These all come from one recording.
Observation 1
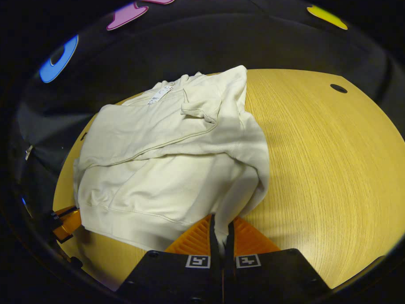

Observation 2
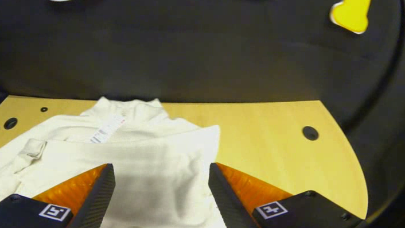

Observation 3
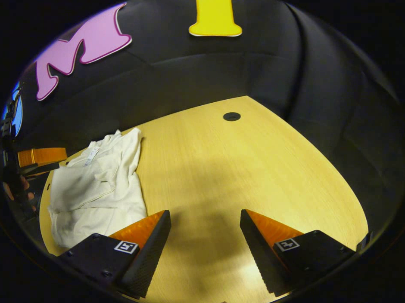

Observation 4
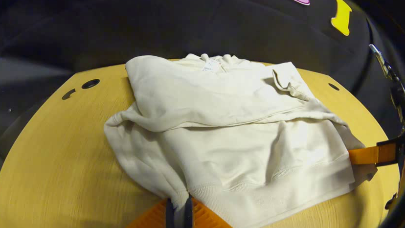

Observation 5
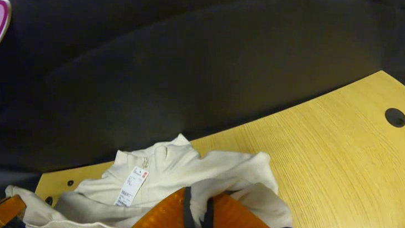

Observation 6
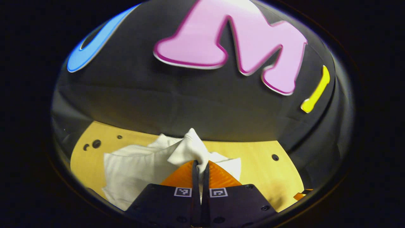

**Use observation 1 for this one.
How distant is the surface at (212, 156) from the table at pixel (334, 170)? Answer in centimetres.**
17.8 cm

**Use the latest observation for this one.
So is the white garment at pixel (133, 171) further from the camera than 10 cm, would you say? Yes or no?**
yes

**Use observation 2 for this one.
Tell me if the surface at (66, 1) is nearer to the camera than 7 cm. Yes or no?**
no

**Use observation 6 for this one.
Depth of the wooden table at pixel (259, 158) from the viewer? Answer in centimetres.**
35.0 cm

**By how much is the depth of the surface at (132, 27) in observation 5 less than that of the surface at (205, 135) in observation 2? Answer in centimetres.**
22.5 cm

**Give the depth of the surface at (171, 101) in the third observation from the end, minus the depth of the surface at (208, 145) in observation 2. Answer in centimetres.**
-14.8 cm

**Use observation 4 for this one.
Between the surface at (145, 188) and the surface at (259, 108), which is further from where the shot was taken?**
the surface at (259, 108)

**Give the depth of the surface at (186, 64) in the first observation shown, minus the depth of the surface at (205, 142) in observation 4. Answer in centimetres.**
16.5 cm

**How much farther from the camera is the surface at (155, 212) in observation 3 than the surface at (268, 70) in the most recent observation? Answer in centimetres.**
7.3 cm

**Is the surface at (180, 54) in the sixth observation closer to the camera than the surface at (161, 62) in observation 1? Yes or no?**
yes

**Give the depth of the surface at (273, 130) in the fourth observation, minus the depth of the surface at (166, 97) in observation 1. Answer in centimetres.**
-12.4 cm

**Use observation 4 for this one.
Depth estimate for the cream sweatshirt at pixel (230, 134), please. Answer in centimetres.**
20.2 cm

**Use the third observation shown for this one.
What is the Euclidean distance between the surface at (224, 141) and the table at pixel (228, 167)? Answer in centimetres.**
9.3 cm

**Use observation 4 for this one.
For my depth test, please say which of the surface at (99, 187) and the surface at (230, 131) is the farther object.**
the surface at (230, 131)

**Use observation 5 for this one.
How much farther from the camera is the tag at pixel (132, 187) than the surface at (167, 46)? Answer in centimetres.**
9.8 cm

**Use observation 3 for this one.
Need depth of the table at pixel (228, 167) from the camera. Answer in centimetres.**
28.3 cm

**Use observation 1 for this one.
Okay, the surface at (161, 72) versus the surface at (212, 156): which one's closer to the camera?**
the surface at (212, 156)

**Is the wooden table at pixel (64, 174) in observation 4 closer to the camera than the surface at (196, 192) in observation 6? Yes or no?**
no

